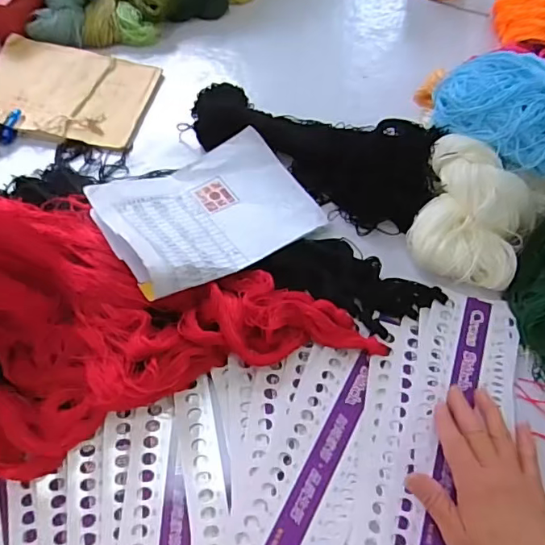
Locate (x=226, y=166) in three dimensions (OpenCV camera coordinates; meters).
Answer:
(-0.052, -0.119, 0.557)

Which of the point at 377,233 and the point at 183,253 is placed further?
the point at 377,233

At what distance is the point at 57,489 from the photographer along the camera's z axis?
41.1 centimetres

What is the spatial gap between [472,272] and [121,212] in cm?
34.4

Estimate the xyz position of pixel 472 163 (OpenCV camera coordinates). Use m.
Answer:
(0.197, -0.108, 0.482)

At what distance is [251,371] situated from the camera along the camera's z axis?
453 mm

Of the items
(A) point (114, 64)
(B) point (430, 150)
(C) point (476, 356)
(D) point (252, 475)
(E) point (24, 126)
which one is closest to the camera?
(D) point (252, 475)

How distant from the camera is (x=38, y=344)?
44.2 cm

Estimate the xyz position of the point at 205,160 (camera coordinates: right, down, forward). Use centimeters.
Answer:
(-7.5, -12.7, 56.0)

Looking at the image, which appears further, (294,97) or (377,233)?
(294,97)

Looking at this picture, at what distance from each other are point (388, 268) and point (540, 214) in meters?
0.164

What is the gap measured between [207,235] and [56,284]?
0.476 feet

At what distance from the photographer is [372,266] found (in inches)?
19.20

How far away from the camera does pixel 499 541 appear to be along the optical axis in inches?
13.23

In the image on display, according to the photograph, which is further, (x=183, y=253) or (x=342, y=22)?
(x=342, y=22)

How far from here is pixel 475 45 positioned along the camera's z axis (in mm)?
675

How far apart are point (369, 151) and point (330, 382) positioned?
0.842ft

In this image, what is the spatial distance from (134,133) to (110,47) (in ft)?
0.565

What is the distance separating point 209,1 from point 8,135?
0.333 metres

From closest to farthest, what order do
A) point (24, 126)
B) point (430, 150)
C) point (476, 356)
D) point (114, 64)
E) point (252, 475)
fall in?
point (252, 475) → point (476, 356) → point (430, 150) → point (24, 126) → point (114, 64)

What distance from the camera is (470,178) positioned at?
1.573 feet

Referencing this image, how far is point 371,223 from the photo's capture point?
1.748 ft

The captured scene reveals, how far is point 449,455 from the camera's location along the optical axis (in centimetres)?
38.6
